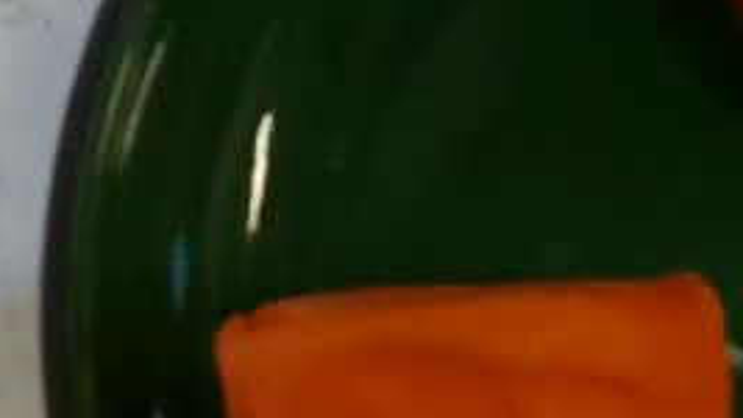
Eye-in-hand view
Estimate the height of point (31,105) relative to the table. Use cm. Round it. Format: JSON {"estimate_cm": 0}
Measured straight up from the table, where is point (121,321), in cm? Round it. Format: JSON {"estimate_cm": 2}
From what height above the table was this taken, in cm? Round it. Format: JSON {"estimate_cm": 25}
